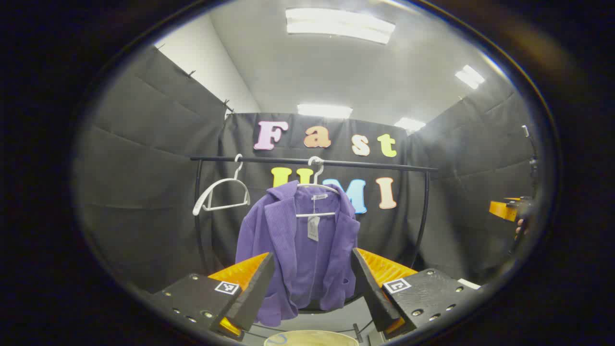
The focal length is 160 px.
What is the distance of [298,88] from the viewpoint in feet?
9.39

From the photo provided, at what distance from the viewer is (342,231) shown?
0.48 m

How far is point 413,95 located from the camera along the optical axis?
7.665 feet

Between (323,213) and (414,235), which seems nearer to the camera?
(323,213)

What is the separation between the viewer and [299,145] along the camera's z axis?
1.40m

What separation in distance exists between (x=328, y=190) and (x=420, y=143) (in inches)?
51.79

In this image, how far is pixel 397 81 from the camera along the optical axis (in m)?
2.08

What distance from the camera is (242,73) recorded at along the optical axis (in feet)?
7.33

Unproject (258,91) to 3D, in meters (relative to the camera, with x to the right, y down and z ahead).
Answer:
(-1.146, -2.223, 2.933)

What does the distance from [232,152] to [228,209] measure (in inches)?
23.14

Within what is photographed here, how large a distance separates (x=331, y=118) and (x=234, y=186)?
1215mm

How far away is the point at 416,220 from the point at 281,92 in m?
3.66

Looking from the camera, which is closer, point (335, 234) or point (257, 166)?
point (335, 234)

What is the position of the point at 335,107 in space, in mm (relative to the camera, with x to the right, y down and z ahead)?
(697, -1984, 3554)

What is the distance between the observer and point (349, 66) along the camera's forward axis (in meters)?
2.01

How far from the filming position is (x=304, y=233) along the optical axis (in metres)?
0.47

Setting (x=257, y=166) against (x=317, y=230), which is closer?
(x=317, y=230)
